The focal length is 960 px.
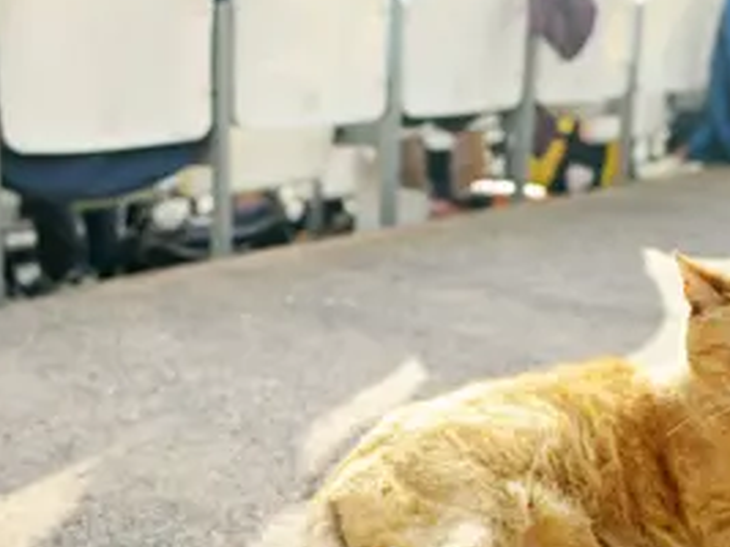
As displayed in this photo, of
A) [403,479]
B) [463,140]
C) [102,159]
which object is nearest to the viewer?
[403,479]

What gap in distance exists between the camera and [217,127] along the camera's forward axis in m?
2.79

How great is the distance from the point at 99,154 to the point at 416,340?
107 cm

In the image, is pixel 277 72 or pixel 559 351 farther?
pixel 277 72

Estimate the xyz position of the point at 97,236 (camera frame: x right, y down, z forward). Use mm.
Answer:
(-842, -116, 2943)

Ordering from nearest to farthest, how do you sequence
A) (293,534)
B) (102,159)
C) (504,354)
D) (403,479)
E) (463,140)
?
1. (403,479)
2. (293,534)
3. (504,354)
4. (102,159)
5. (463,140)

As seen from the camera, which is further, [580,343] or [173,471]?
[580,343]

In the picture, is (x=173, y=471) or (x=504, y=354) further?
(x=504, y=354)

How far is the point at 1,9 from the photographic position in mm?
2234

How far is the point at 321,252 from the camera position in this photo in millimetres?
2901

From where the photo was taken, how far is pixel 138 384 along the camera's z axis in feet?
5.91

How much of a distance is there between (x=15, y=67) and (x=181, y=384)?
100cm

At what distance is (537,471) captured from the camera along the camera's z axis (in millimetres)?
1077

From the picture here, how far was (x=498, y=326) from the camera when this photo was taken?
2.16 metres

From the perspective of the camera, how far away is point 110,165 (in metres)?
2.58

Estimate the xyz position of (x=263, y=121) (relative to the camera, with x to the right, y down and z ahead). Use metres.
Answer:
(-0.31, -0.45, 2.83)

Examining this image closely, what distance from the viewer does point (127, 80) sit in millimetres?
2457

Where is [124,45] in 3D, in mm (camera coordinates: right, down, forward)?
(-625, -592, 2429)

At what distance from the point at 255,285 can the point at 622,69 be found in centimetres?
232

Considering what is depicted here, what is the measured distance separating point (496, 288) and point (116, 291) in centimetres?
98

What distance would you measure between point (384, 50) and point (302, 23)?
37 cm

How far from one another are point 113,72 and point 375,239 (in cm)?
104

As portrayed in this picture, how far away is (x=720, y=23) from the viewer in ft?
15.3
